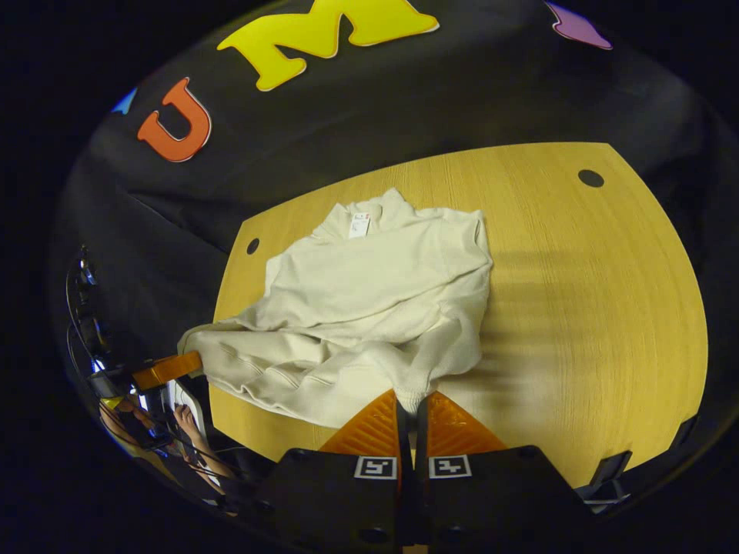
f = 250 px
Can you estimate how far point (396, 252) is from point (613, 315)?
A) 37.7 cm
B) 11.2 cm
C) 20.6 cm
A
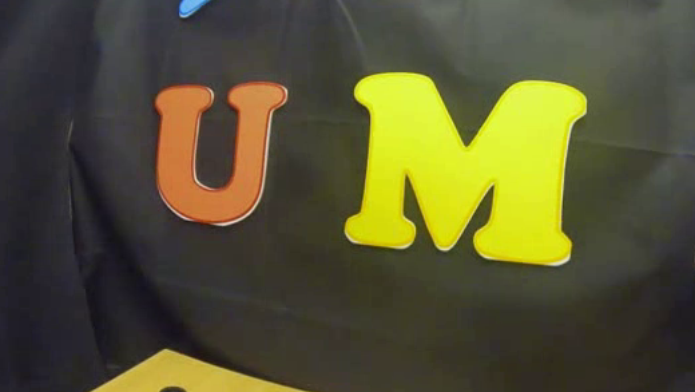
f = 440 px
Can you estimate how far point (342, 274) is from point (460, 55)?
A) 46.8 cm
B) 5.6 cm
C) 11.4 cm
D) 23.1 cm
A
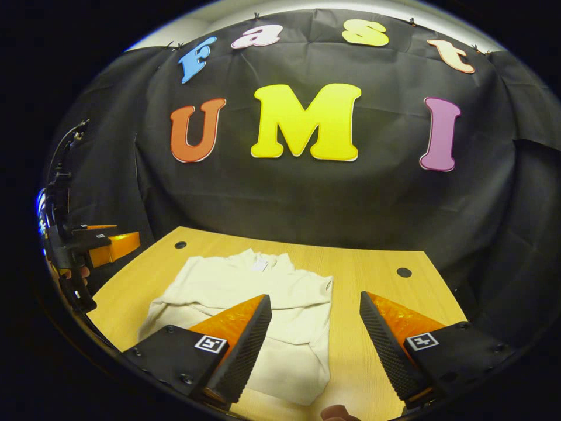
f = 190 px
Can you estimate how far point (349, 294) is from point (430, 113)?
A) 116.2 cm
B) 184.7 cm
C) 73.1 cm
C
